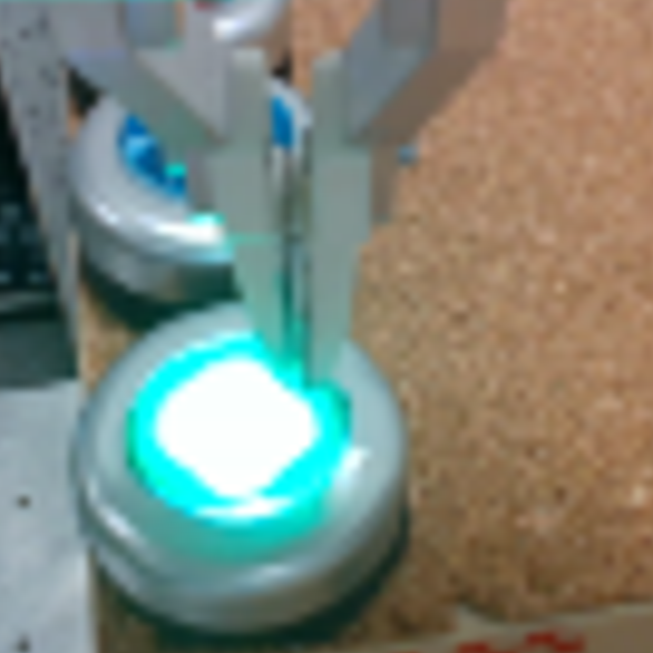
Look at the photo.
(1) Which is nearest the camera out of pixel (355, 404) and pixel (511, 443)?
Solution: pixel (355, 404)
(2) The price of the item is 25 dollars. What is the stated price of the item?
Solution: The stated price is 25 dollars.
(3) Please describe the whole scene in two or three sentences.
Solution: Two grey gripper fingers reach down towards a round, silver-coloured device with a brightly glowing bluish-green centre. Behind it is a similar round device with blue parts visible, partly hidden by the gripper. The devices rest on a speckled brown surface that resembles cork, and a few red marks are visible near the bottom edge.
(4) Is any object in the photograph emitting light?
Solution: Yes, a round device is glowing brightly.
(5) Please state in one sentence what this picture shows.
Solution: The picture shows a pair of gripper fingers positioned over a round, silver-coloured light that is glowing bluish green on a speckled brown surface.
